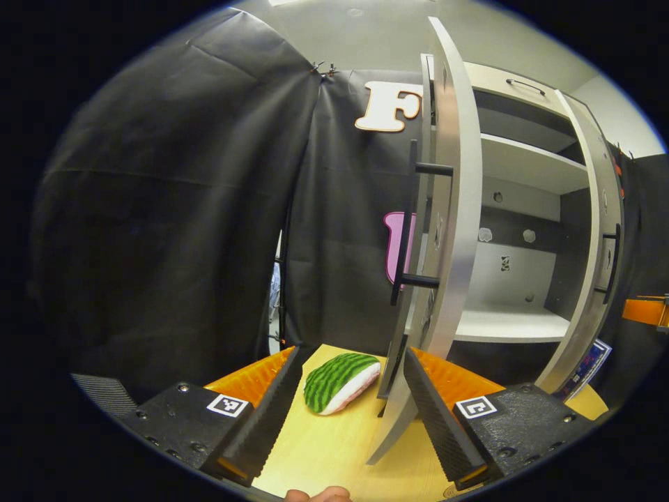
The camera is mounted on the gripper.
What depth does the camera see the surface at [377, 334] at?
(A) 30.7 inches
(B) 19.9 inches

(A) 30.7 inches

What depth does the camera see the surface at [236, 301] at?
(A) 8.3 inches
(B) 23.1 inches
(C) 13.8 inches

(B) 23.1 inches

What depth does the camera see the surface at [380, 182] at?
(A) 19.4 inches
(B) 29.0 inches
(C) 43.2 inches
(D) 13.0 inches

(B) 29.0 inches

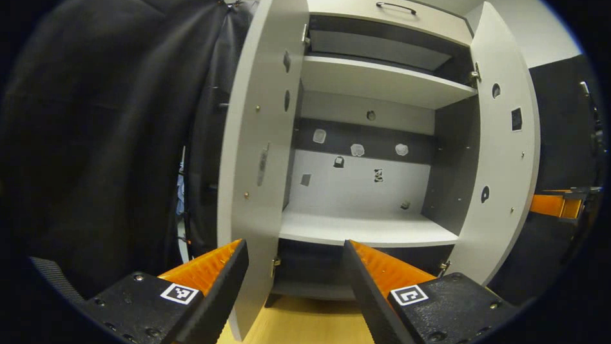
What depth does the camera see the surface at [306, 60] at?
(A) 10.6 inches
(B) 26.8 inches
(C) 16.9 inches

(C) 16.9 inches

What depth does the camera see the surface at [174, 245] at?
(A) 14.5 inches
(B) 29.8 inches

(B) 29.8 inches

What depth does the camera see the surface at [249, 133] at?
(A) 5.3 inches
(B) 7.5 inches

(B) 7.5 inches

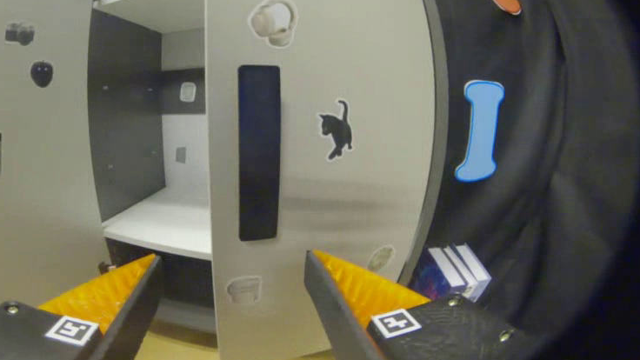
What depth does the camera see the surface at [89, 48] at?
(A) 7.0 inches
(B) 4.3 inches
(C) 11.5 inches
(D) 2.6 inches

(C) 11.5 inches

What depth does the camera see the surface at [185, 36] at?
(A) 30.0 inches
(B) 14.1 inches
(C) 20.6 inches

(C) 20.6 inches

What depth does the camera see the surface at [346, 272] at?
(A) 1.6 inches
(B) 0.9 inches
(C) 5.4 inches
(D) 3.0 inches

(C) 5.4 inches

